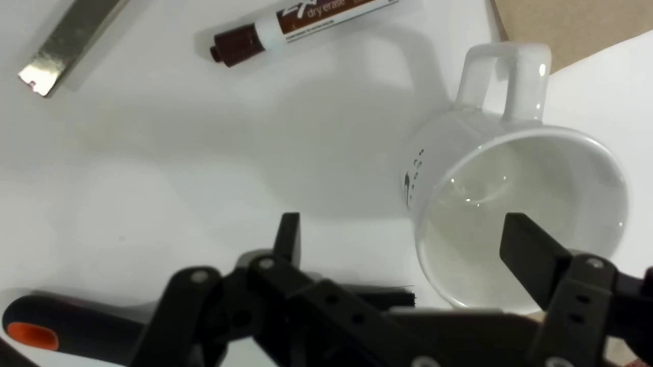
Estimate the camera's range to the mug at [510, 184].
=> Close to 25.0 centimetres.
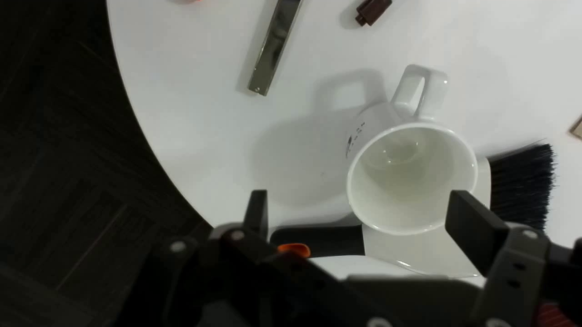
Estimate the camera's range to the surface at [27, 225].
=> Close to 122.5 centimetres.
